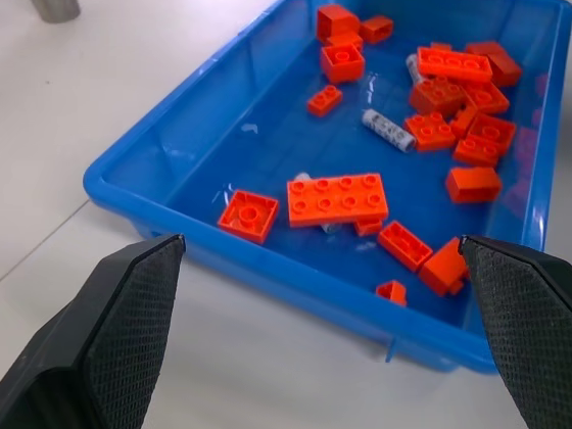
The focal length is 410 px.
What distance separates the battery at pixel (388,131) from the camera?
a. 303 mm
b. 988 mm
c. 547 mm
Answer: a.
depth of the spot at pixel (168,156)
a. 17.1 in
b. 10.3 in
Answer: b.
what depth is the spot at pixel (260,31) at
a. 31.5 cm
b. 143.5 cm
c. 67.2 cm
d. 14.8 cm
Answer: a.
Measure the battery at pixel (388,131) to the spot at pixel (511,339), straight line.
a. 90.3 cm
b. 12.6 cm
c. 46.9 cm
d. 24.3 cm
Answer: d.
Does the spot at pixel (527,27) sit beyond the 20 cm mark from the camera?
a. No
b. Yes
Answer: b.
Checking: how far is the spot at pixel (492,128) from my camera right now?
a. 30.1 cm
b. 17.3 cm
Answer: a.
